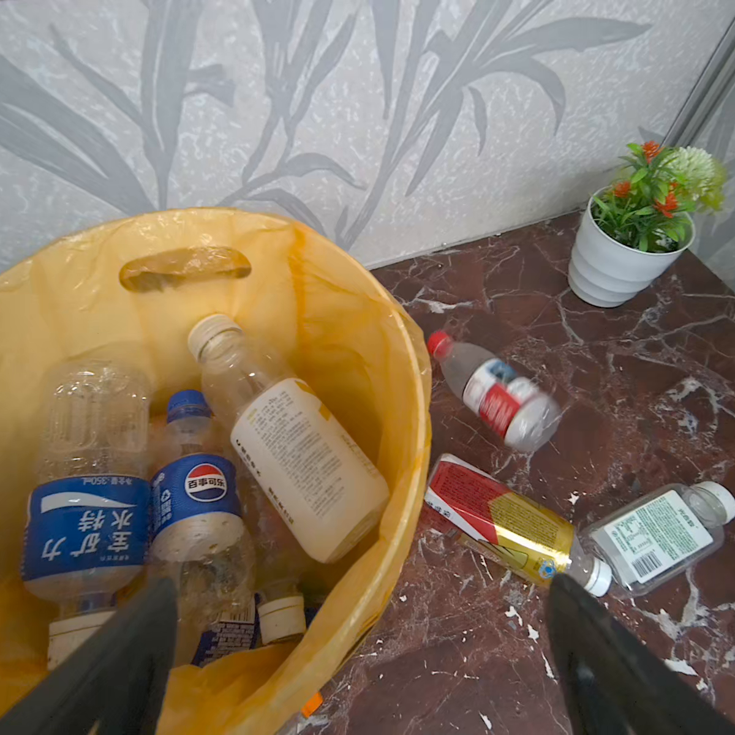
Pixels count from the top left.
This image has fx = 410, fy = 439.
[request] To move the blue-label bottle at pixel (86, 509) onto the spot of the cream-label bottle at pixel (303, 465) by the shortest path, which way does it go in the image, left or right?
[reply] right
[request] Which direction, left or right, in the image should the cream-label bottle at pixel (303, 465) be carried to place it onto the blue-label bottle at pixel (86, 509)?
[reply] left
[request] Which side of centre, right or left, is the only one the Pepsi bottle at pixel (195, 503) is present in?
[reply] left
[request] When the gripper slides sideways to push the Pepsi bottle at pixel (195, 503), which side of the gripper trails, left or right, from the camera's view?
[reply] right
